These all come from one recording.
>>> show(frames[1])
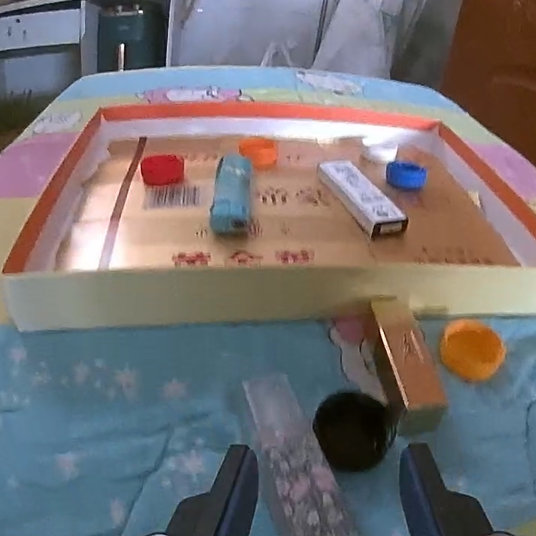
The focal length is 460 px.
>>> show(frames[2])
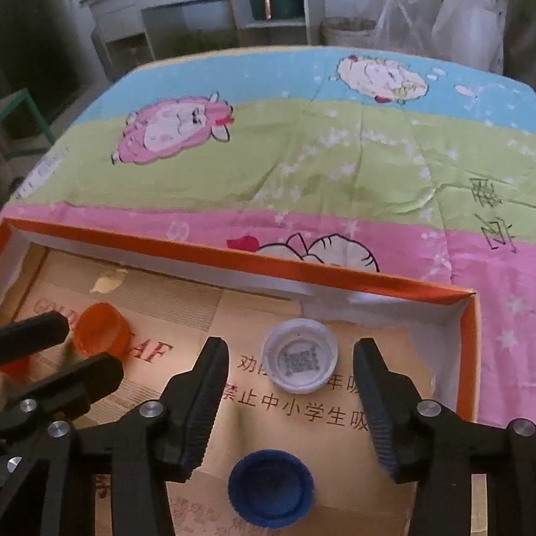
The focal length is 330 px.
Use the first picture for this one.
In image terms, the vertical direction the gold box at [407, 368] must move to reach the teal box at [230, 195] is up.
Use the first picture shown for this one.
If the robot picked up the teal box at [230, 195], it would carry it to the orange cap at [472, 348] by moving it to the right in the frame.
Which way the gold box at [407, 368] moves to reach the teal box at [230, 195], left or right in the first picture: left.
